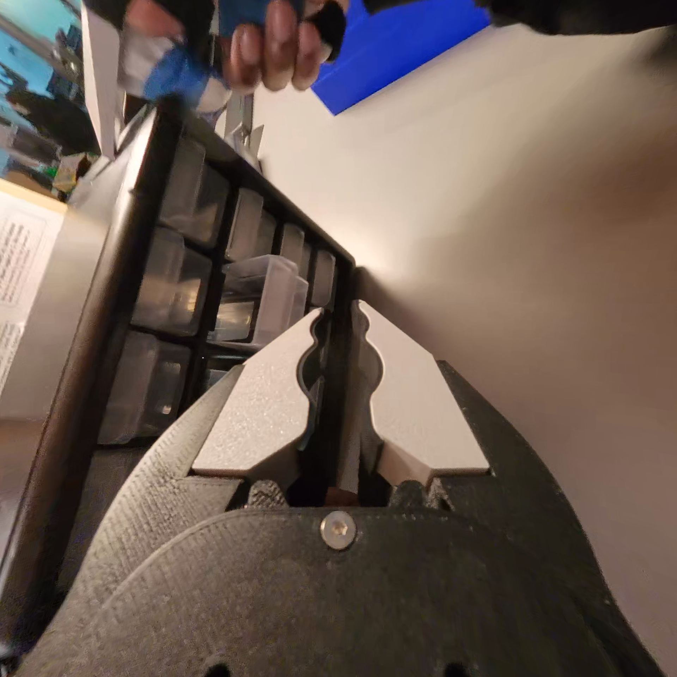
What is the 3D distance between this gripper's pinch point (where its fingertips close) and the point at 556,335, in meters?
0.168

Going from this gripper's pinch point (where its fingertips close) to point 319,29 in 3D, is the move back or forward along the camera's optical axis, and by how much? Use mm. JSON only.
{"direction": "forward", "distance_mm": 29}

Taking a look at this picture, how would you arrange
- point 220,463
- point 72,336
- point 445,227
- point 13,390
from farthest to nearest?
point 445,227
point 13,390
point 72,336
point 220,463

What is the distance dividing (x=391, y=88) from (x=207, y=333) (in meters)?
0.395

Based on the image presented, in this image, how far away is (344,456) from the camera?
279 millimetres

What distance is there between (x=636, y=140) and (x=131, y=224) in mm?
339

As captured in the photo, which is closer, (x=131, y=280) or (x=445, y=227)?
(x=131, y=280)

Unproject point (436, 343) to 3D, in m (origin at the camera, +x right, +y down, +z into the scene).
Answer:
(0.088, 0.005, 0.255)

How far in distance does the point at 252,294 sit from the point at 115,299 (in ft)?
0.294

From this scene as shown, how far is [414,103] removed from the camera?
0.337 meters

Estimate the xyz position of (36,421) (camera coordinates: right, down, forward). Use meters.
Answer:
(-0.142, 0.039, 0.134)

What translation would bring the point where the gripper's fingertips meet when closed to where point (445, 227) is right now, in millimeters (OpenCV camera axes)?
(104, -92, 124)

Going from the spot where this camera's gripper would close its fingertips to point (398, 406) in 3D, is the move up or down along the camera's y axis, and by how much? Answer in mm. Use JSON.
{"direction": "down", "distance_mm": 35}

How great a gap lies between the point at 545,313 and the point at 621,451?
98 millimetres

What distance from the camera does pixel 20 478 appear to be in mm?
126

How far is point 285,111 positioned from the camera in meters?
0.497

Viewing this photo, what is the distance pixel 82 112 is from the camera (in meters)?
2.783

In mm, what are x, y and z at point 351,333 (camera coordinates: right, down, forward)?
(14, -6, 311)

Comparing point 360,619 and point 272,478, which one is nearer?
point 360,619

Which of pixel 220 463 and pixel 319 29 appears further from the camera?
pixel 319 29

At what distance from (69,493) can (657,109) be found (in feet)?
1.384

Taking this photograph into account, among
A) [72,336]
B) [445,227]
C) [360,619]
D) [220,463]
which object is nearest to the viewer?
[360,619]

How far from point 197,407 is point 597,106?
0.352 m

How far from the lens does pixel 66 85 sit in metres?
3.924

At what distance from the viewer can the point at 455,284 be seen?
0.846 feet

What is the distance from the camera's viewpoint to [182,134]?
0.538 ft

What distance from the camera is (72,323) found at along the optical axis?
5.51 inches
